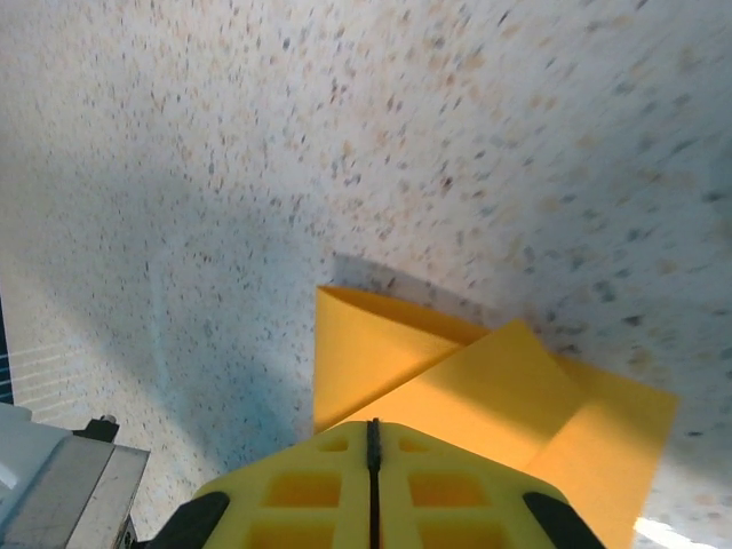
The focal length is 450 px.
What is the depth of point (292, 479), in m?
0.070
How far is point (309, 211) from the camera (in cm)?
14.9
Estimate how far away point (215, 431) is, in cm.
21.5
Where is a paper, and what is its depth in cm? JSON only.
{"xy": [573, 423], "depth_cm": 9.9}
